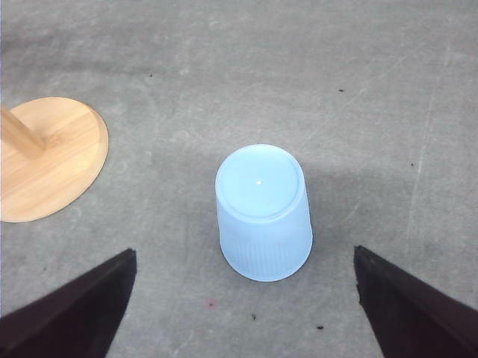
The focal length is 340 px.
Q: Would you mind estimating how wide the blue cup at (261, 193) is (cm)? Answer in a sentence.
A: The width across the blue cup at (261, 193) works out to 6.3 centimeters.
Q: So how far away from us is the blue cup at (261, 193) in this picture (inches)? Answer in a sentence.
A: The distance from the camera to the blue cup at (261, 193) is 8.2 inches.
